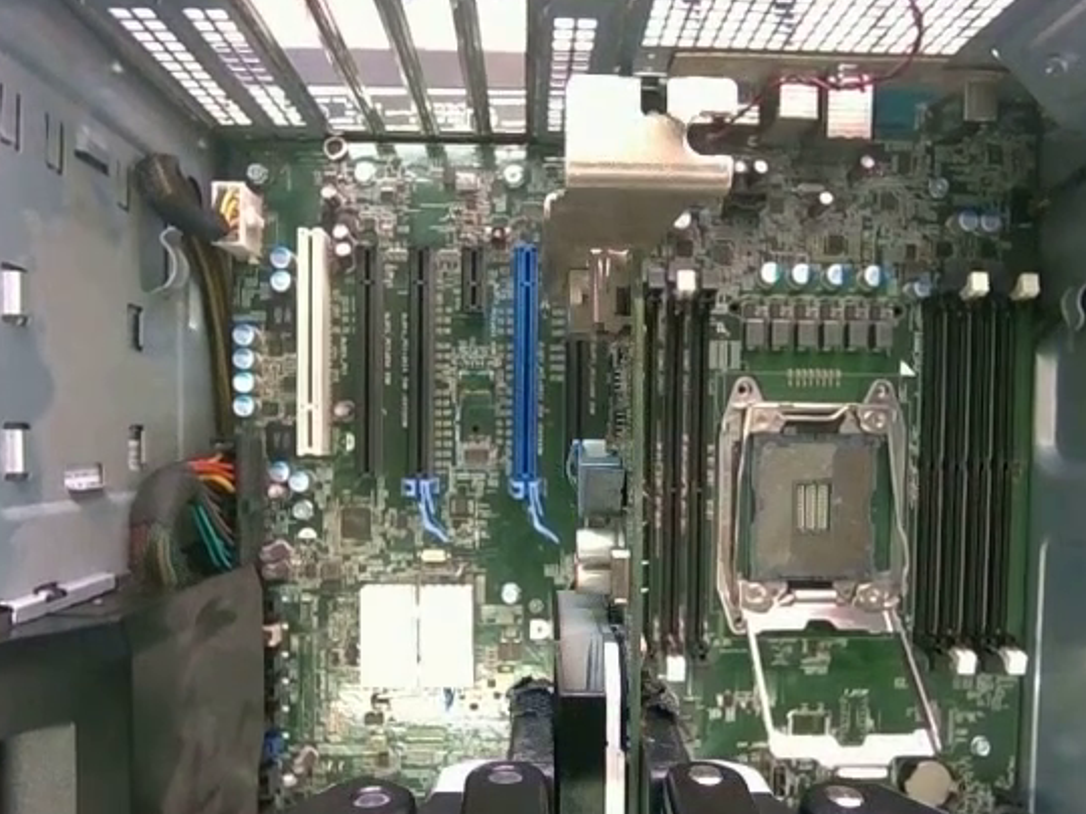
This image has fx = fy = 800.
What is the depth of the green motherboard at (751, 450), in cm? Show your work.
Physical size: about 30.5 cm
Edges: (264, 436), (1025, 459)
Size in the image = sqrt((1025 - 264)^2 + (459 - 436)^2) = 761 px
Depth = focal length * physical size / size in the image = 800 * 30.5 / 761 = 32.1 cm
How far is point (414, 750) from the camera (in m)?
0.319
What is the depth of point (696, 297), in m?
0.306
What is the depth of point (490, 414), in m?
0.314
